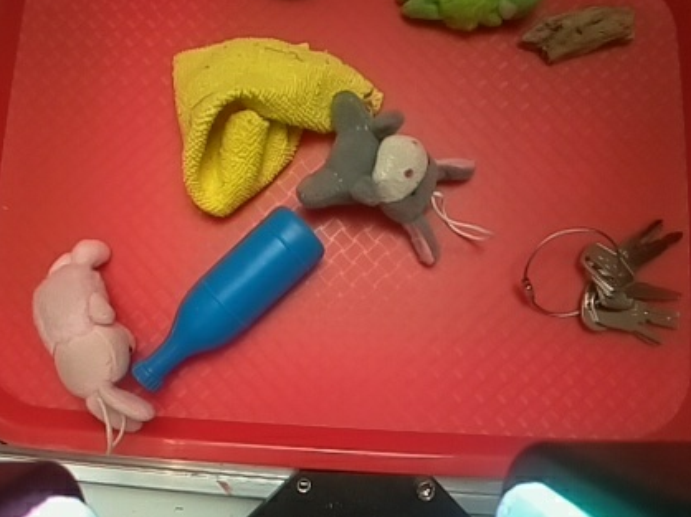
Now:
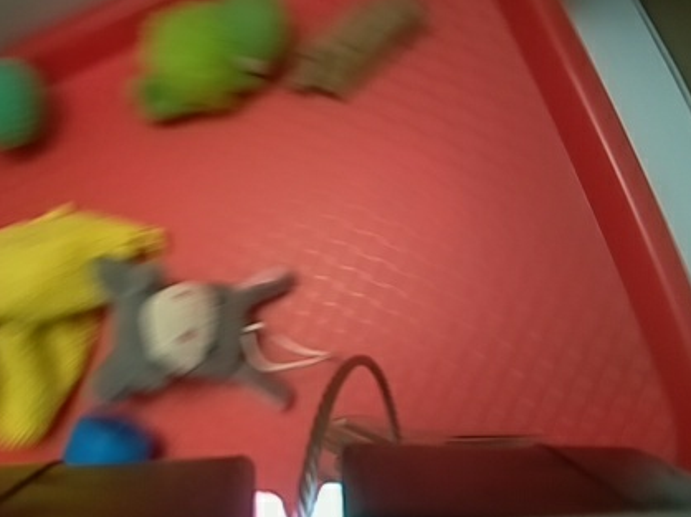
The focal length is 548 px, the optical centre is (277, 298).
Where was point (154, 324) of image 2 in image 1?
[389, 154]
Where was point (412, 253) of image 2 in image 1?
[558, 195]
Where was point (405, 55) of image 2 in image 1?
[606, 56]
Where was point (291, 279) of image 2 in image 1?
[473, 174]
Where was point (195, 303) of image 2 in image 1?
[421, 153]
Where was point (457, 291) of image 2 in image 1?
[579, 235]
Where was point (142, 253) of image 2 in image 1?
[369, 105]
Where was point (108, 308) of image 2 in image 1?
[315, 138]
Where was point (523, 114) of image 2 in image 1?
[668, 135]
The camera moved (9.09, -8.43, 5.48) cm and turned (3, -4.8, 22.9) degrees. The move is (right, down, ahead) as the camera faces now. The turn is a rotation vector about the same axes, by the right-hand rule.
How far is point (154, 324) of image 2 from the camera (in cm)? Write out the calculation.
Same point in image 1: (389, 154)
Lens distortion: small
With the camera's turn undone = (389, 154) rotated by (-3, 4.8, -22.9) degrees = (375, 140)
Disparity in x = 375 - 154 = 221 px
Pixels from centre = 375 - 277 = 98 px
Depth = (focal length × move right - pixels from centre × move ahead) / disparity = (548 × 9.09 - 98 × 5.48) / 221 = (4981.32 - 537.04) / 221 = 4444.28 / 221 = 20.1 cm
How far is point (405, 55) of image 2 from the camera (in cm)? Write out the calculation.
Same point in image 1: (606, 56)
Lens distortion: too large to triangulate
Depth ≈ 24.2 cm
